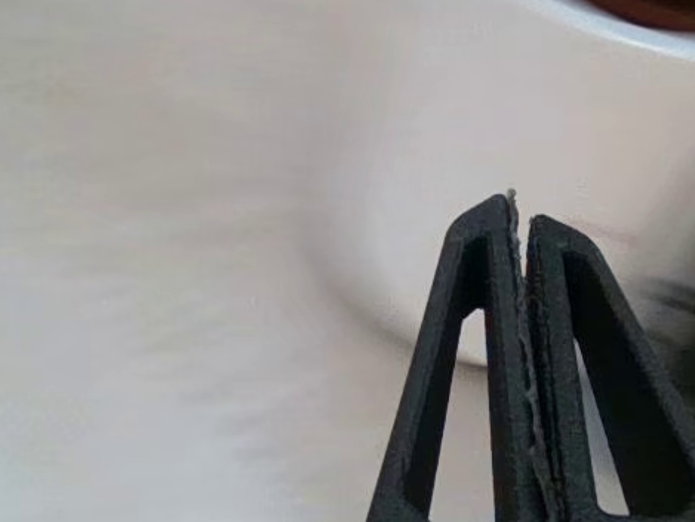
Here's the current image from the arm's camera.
Range to the surface at (479, 89), in m? Tell me briefly.
Looks like 0.432 metres.
If I drew a straight line from the surface at (331, 245) to the surface at (31, 487), how long would it be, in m? Tell me briefly.
I get 0.229 metres.
How far away does the surface at (679, 76) sit from the point where this was shot, in m? Tell me briefly.
It's about 0.379 metres away.
I need the actual distance from the surface at (479, 89) to the surface at (257, 175), not the on-screen one. Give it in m. Tell me briefly.
They're about 0.241 metres apart.
